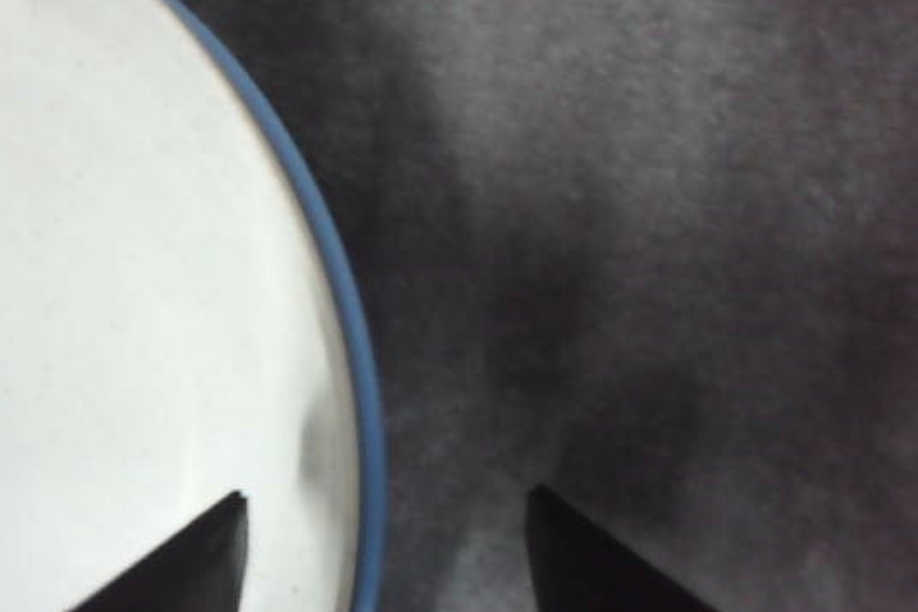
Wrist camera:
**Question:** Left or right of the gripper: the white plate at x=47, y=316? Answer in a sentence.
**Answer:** To bring the tool in line with the white plate at x=47, y=316, nudge it left.

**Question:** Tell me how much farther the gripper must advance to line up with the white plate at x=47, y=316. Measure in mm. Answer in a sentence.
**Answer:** Along where the gripper points, the separation between its tips and the white plate at x=47, y=316 is 39 millimetres.

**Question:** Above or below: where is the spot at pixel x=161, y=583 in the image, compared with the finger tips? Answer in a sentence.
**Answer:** In the image, the spot at pixel x=161, y=583 is below the finger tips.

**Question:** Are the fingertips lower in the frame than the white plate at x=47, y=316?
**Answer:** Yes.

